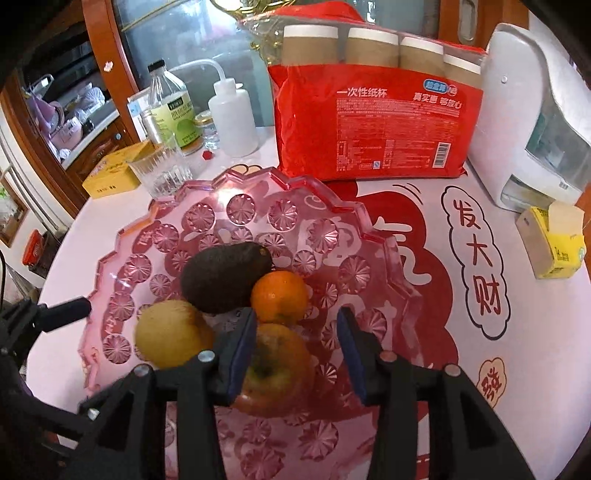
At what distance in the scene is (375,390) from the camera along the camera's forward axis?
63 mm

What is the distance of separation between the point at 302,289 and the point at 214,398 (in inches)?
4.41

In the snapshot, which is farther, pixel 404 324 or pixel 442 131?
pixel 442 131

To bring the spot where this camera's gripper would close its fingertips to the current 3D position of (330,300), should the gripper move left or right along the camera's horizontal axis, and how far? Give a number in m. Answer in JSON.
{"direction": "right", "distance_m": 0.027}

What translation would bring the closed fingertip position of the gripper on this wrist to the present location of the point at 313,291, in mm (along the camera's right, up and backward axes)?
(13, 5, -58)

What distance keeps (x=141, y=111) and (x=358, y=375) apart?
555mm

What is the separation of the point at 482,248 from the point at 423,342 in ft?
0.496

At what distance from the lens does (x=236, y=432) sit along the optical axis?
12.6 centimetres

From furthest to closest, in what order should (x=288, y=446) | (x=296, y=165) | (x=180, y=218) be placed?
1. (x=296, y=165)
2. (x=180, y=218)
3. (x=288, y=446)

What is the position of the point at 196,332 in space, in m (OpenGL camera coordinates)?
(-0.069, -0.054, -0.139)

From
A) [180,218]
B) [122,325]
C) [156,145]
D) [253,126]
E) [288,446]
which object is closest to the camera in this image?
[288,446]

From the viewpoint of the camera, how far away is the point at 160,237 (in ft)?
0.648

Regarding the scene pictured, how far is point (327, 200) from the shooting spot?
178 millimetres

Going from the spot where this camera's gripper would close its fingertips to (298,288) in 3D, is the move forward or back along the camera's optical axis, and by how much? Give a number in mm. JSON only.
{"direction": "forward", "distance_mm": 35}

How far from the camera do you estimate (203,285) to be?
0.163 m

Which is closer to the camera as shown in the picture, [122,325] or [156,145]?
[122,325]

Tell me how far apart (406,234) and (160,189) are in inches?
13.38

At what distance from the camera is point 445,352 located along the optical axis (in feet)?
0.530

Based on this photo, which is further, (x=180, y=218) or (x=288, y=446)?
(x=180, y=218)

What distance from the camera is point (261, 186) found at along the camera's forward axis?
0.198 metres

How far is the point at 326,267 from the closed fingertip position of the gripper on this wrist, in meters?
0.066

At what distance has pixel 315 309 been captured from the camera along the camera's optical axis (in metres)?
0.182

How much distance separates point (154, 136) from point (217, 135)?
0.485 ft

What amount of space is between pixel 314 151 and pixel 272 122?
0.777ft

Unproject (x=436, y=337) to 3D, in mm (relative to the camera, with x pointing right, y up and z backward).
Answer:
(130, -78, -171)

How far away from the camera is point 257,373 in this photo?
116 millimetres

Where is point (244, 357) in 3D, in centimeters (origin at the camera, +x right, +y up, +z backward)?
(-2.1, -4.2, -8.4)
